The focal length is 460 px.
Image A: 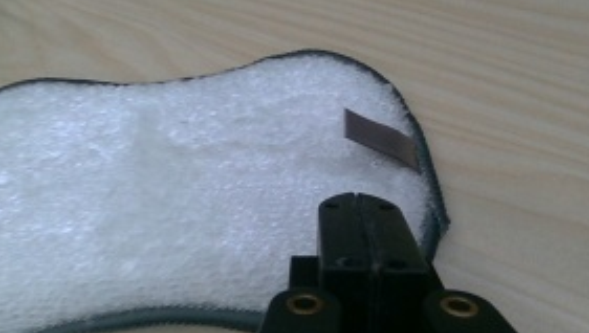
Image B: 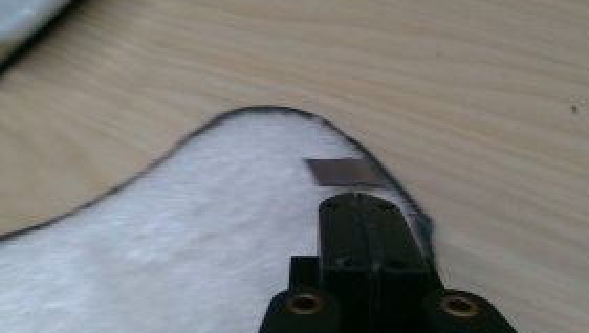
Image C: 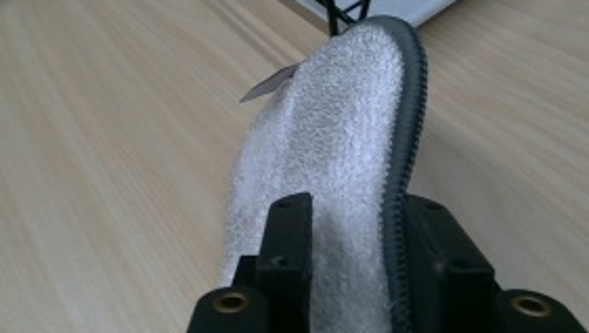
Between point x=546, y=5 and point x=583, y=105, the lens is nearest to point x=583, y=105.
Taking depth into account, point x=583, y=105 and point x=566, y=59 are 2.8 cm apart.
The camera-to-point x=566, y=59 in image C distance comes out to 20.7 cm.
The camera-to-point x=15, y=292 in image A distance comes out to 13.0 cm.
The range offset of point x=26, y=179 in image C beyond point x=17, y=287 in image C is 3.4 cm.
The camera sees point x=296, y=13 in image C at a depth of 25.7 cm.
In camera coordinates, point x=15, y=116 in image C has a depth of 24.5 cm.
